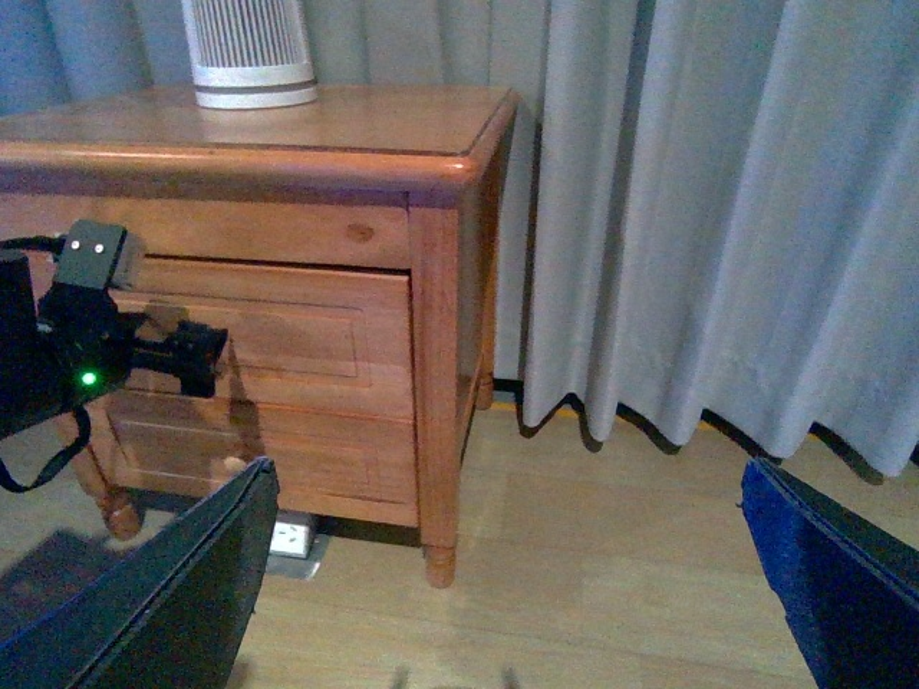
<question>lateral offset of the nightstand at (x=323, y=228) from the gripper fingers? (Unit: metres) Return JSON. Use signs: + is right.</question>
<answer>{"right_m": -0.114}</answer>
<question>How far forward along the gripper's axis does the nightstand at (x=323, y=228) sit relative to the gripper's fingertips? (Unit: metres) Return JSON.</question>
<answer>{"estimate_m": 0.351}</answer>
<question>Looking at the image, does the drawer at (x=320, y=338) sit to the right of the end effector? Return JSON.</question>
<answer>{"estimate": false}</answer>
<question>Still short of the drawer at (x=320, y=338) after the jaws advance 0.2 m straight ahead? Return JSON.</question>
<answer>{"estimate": true}</answer>
